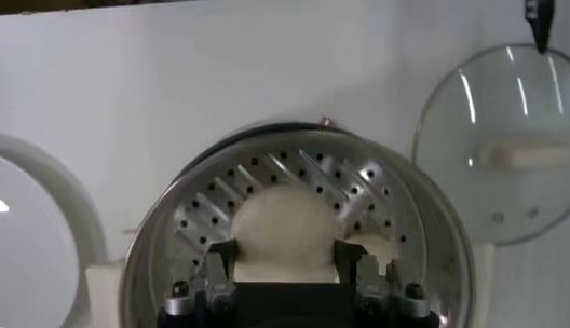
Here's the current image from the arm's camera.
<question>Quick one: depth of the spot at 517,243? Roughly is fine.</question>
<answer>The spot at 517,243 sits 56 cm from the camera.</answer>
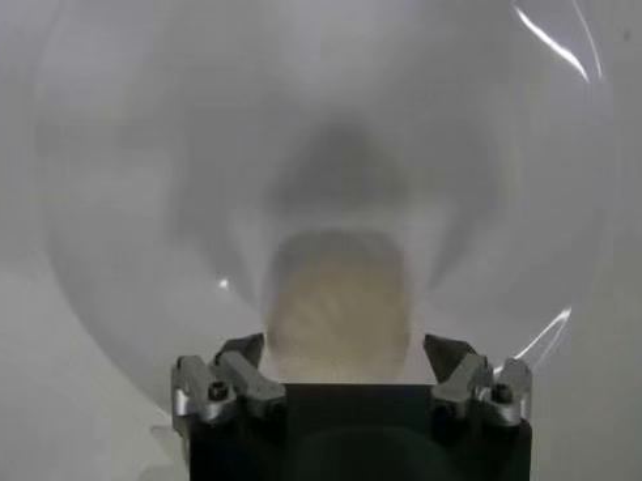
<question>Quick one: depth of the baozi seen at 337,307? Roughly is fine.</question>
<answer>The baozi seen at 337,307 sits 26 cm from the camera.</answer>
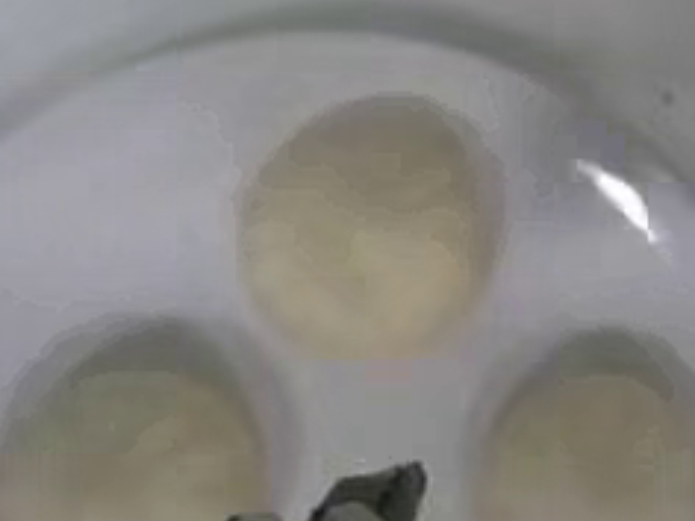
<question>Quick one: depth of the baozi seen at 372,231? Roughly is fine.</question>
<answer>The baozi seen at 372,231 sits 33 cm from the camera.</answer>
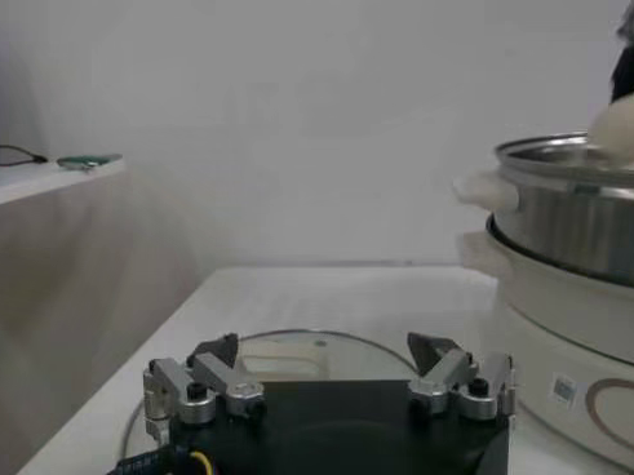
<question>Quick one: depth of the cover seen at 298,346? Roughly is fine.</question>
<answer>The cover seen at 298,346 sits 38 cm from the camera.</answer>
